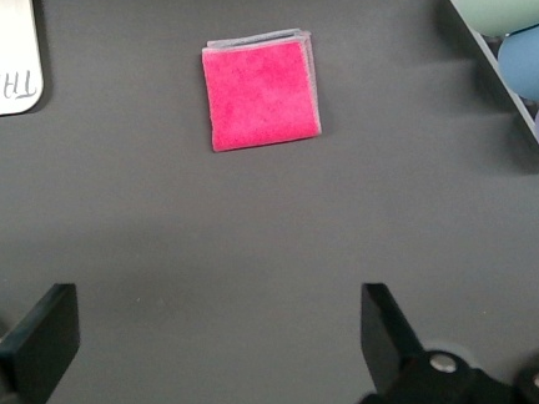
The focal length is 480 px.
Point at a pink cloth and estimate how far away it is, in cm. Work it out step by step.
Pixel: (261, 94)
Endpoints: (207, 97), (316, 82)
Size in the image = sqrt((316 - 207)**2 + (97 - 82)**2) = 110 px
Actual size ~ 12.1 cm
Distance = focal length * actual size / size in the image = 480 * 12.1 / 110 = 52.8 cm
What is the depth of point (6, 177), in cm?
56.6
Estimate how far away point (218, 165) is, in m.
0.557
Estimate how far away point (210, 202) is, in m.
0.560
